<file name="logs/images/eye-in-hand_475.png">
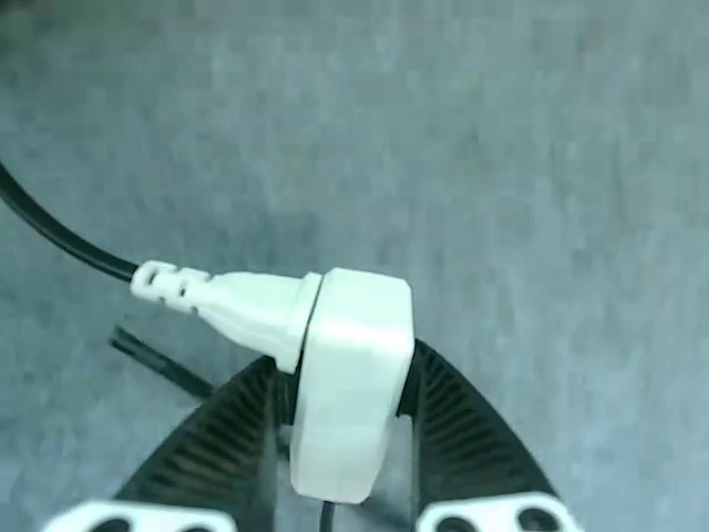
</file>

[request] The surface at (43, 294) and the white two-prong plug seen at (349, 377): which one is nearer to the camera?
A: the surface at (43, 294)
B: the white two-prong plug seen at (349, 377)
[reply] B
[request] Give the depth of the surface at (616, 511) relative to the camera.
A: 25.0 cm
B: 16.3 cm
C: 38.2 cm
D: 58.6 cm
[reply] B
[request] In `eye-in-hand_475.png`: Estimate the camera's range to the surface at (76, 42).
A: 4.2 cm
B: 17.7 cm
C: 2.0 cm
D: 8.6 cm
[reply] B
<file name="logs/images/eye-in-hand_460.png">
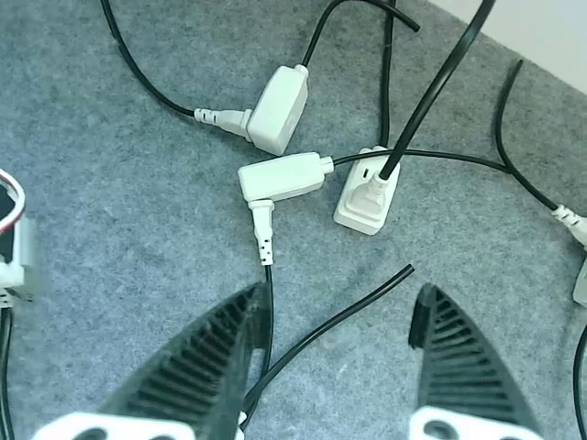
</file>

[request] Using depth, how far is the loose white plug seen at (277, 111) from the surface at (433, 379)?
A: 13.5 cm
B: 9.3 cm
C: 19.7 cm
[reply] C
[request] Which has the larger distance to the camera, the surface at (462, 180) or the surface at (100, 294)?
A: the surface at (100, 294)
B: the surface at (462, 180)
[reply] B
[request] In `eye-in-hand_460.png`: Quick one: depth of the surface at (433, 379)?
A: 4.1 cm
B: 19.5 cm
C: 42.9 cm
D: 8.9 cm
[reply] D
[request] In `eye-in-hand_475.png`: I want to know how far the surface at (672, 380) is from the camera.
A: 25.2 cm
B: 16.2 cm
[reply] B
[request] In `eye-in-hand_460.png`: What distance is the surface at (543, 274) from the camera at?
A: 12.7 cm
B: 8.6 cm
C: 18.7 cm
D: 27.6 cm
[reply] D
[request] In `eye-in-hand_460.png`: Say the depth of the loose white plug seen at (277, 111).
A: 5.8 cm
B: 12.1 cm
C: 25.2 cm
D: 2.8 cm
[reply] C
